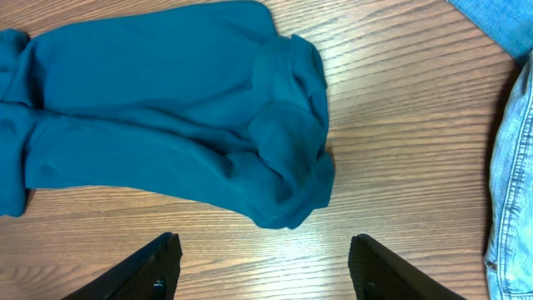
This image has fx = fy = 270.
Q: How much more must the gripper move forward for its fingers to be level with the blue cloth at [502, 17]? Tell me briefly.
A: About 22 centimetres, forward only.
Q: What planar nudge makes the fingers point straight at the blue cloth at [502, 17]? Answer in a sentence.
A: Correction is 23 centimetres to the right and 8 centimetres up.
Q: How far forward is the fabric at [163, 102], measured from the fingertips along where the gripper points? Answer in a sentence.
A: The fabric at [163, 102] is 27 centimetres ahead.
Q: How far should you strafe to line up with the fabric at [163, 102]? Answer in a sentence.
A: My estimate is 13 centimetres to the left.
